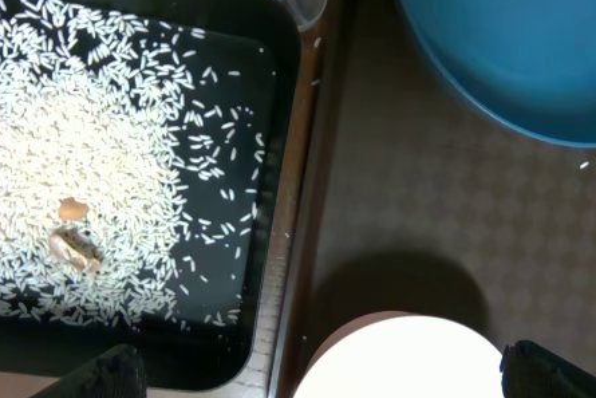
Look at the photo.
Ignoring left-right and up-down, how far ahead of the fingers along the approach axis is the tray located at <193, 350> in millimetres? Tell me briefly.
108 mm in the pointing direction.
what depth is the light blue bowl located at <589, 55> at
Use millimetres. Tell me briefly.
Depth: 251 mm.
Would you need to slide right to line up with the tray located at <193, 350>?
no
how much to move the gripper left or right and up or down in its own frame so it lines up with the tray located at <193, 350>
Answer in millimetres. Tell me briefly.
It's 69 mm to the left and 99 mm down.
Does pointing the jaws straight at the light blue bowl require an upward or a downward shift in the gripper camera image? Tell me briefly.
Up, toward the light blue bowl.
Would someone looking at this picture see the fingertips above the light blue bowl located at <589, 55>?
No.
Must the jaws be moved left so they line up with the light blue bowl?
no
